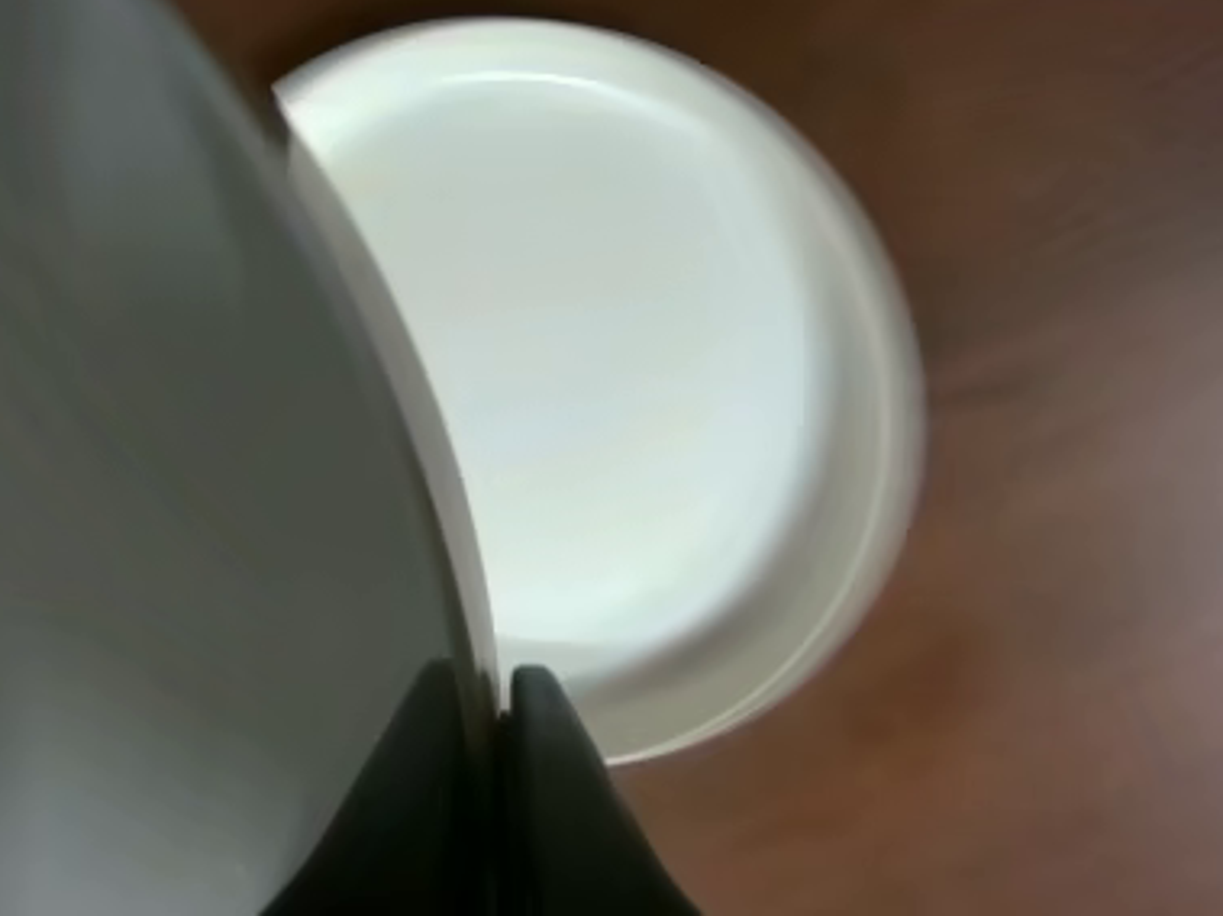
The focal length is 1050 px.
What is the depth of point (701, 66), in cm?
24.8
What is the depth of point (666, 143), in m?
0.250
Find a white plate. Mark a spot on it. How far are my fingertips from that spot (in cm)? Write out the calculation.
Where the fingertips would meet: at (482, 716), depth: about 9.5 cm
White plate: at (627, 369), depth: about 26.4 cm
Forward = object depth - fingertip depth = 26.4 - 9.5 = 16.9 cm
Right of the fingertips: about 3.6 cm
Down from the fingertips: about -2.5 cm
Total distance = sqrt(forward^2 + right^2 + down^2) = sqrt(16.9^2 + 3.6^2 + (-2.5)^2) = 17.5 cm
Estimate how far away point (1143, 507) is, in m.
0.243
